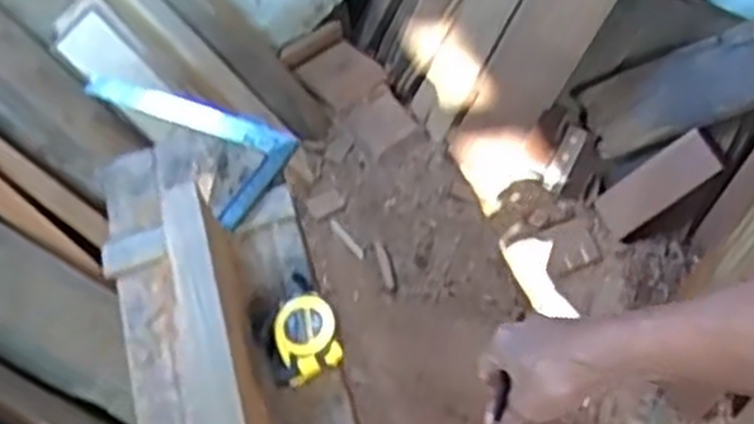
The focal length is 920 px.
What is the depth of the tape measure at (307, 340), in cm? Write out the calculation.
Opposite edges: (289, 298), (315, 378)
Physical size ≈ 7.8 cm
Size in the image = √((315 − 289)² + (378 − 298)²) = 84 px
Distance = focal length × physical size ÷ size in the image = 920 × 7.8 ÷ 84 = 85.4 cm
